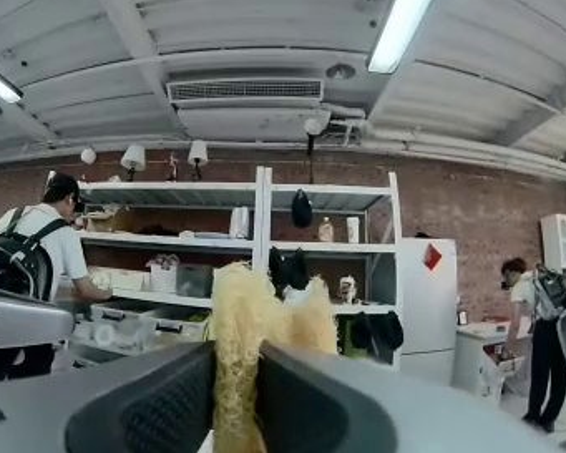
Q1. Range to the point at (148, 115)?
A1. 235 cm

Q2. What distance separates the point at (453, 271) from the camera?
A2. 181 cm

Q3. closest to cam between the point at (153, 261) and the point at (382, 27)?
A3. the point at (382, 27)

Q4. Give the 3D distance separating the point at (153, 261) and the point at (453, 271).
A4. 241 cm

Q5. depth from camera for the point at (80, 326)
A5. 144 cm

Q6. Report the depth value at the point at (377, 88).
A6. 209 cm

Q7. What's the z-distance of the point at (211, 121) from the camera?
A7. 213 cm

